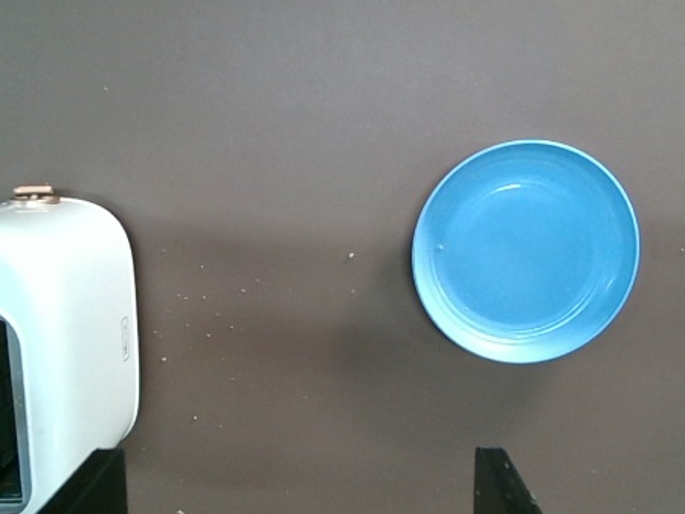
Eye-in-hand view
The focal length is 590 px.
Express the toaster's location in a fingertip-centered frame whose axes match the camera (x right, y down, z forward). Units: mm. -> [-188, -33, 206]
